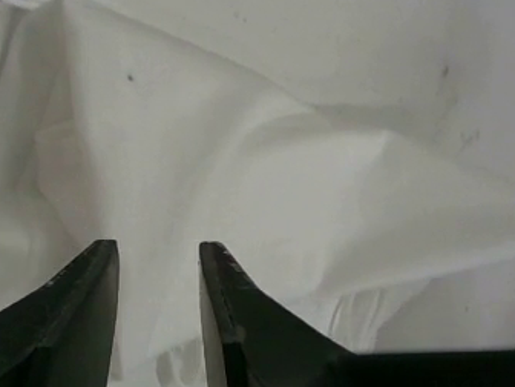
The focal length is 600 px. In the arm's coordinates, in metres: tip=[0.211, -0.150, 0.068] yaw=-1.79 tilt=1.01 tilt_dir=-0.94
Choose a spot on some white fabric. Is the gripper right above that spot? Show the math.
White fabric: pixel (126, 134)
Spot straight below the gripper: (20, 215)
Offset right in the picture ~ 0.027 m
Offset up in the picture ~ 0.026 m
Picture right, in the arm's axes = (cos(yaw), sin(yaw)) = (cos(-1.79), sin(-1.79)) = (-0.217, -0.976)
Picture up, in the arm's axes = (-sin(yaw), cos(yaw)) = (0.976, -0.217)
Move = offset right * picture right + offset up * picture up = 0.027 * (-0.217, -0.976) + 0.026 * (0.976, -0.217) = (0.020, -0.032) m
New position = tip + move = (0.211, -0.150) + (0.020, -0.032) = (0.231, -0.182) m
Length of the move = sqrt(0.020**2 + (-0.032)**2) = 0.038 m
Lined up (within 0.02 m)? 0.038 >= 0.02, so no
